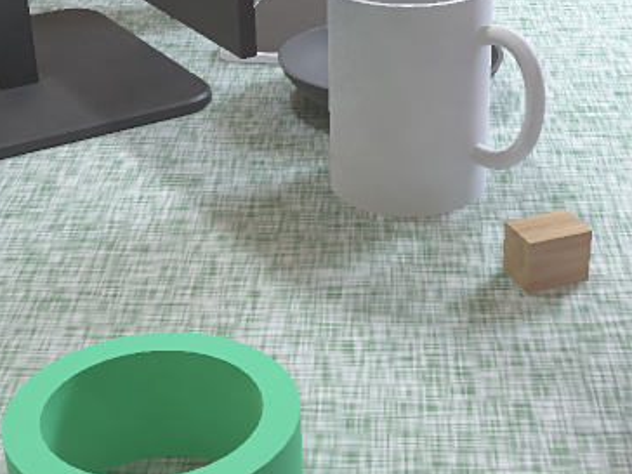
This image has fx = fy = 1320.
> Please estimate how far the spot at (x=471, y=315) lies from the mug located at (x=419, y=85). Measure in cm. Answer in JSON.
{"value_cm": 12.4}
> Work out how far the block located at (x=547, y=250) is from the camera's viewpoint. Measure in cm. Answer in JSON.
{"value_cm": 60.0}
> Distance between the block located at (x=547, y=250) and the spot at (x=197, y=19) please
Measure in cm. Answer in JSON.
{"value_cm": 19.2}
